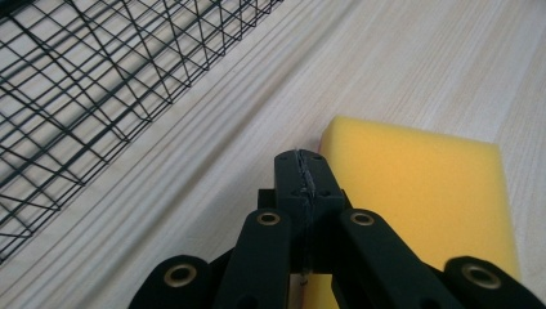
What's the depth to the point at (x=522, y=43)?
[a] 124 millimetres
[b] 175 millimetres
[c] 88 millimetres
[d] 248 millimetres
b

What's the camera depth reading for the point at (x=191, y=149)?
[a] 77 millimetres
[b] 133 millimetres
b

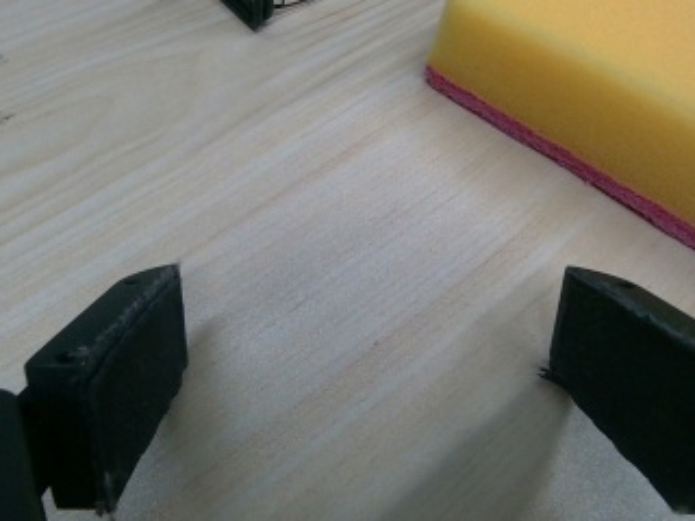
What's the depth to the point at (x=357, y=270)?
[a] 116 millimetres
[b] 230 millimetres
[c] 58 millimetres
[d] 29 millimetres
a

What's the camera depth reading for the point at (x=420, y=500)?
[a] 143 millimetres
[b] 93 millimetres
b

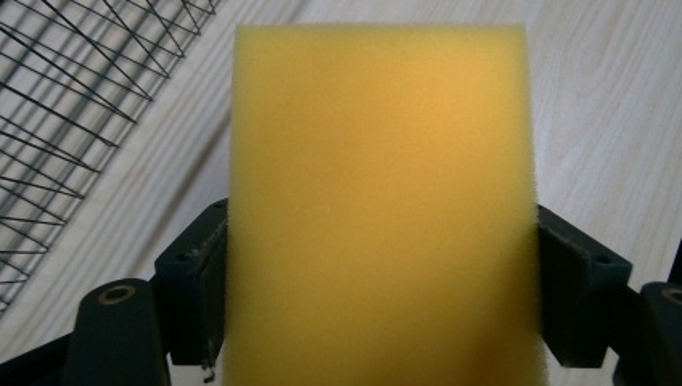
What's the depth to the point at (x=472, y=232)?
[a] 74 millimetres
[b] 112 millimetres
a

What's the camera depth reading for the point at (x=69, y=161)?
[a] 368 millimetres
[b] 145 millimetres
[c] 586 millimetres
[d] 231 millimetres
b

